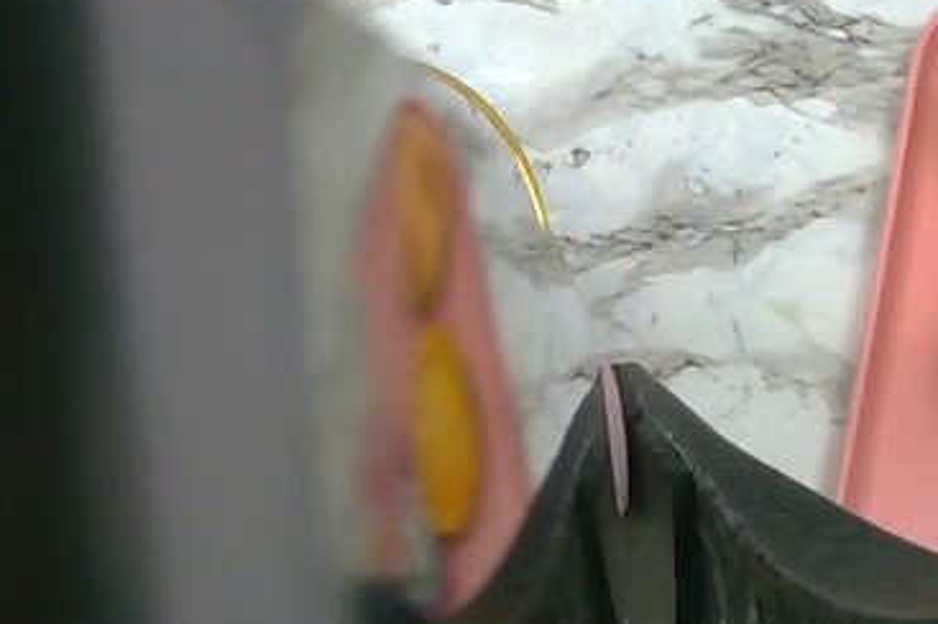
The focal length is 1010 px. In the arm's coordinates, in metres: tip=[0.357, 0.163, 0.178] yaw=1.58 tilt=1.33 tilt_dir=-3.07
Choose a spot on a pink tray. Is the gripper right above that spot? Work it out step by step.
Pink tray: pixel (931, 474)
Going straight down, the gripper lands at: (611, 559)
Offset right in the image: about 0.089 m
Offset up in the image: about 0.016 m
Image right, in the arm's axes = (cos(yaw), sin(yaw)) = (cos(1.58), sin(1.58)) = (-0.009, 1.000)
Image up, in the arm's axes = (-sin(yaw), cos(yaw)) = (-1.000, -0.009)
Move = offset right * image right + offset up * image up = 0.089 * (-0.009, 1.000) + 0.016 * (-1.000, -0.009) = (-0.017, 0.089) m
Target = tip + move = (0.357, 0.163) + (-0.017, 0.089) = (0.340, 0.252) m
Distance to move = sqrt((-0.017)^2 + 0.089^2) = 0.091 m
Lined up (within 0.02 m)? 0.091 >= 0.02, so no
